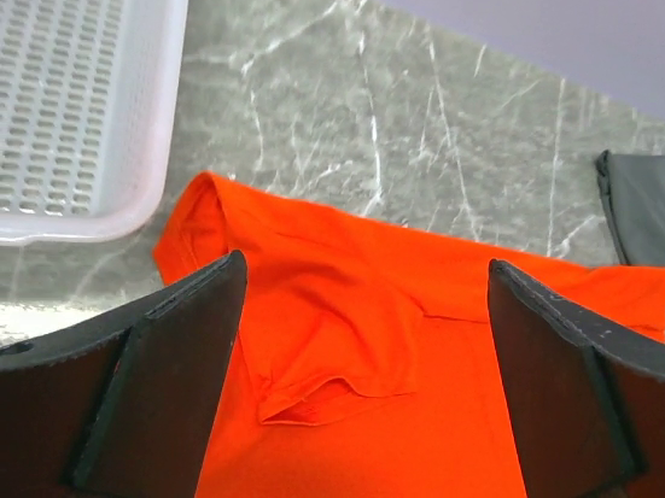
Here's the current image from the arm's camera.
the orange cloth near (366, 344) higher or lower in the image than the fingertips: Lower.
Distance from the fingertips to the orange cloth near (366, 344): 11.0 inches.
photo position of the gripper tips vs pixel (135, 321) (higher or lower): Higher.
